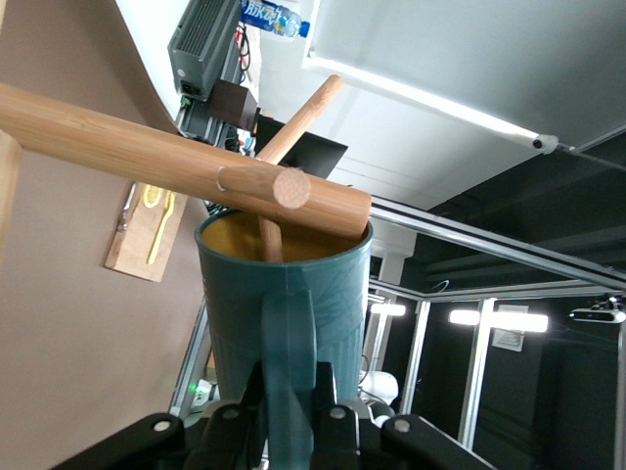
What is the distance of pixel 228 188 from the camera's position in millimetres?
155

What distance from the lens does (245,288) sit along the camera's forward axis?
14.0cm

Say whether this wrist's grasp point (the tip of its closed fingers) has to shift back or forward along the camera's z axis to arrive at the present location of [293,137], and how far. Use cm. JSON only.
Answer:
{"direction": "forward", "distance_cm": 2.5}

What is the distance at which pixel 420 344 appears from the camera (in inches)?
78.00

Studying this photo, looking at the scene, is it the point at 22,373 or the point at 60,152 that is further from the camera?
the point at 22,373

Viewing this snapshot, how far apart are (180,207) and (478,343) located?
1182mm

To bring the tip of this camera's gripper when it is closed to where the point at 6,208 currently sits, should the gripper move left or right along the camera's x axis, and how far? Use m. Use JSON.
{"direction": "left", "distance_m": 0.114}

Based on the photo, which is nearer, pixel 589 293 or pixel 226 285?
pixel 226 285

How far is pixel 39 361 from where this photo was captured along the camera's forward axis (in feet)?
1.64

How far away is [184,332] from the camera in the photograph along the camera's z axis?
64.68 inches

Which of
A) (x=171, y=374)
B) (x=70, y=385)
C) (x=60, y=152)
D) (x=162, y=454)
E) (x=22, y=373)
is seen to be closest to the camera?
(x=162, y=454)

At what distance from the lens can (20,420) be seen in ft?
1.62

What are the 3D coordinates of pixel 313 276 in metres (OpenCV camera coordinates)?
(-0.001, 0.014, 0.139)

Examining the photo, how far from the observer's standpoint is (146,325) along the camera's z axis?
3.226 ft

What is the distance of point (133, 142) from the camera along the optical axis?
0.15m

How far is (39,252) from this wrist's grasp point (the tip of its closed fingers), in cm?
41.3

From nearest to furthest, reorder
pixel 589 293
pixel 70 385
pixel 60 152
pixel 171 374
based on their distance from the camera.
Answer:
pixel 60 152, pixel 70 385, pixel 589 293, pixel 171 374

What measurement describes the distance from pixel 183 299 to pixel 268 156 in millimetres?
1357

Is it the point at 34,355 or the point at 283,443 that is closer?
the point at 283,443

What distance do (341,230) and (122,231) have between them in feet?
1.86

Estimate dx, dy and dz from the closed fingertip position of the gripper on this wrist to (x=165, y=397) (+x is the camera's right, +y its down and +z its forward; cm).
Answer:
(-62.9, 60.9, 143.9)

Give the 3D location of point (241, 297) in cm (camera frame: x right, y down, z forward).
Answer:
(-2.8, 2.2, 14.2)

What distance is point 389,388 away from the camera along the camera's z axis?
4.082 feet

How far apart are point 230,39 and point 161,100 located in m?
0.29

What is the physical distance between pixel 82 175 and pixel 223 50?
1.610ft

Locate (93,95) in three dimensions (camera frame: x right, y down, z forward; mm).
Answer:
(-271, -175, 457)

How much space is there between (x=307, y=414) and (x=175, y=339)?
148.0 centimetres
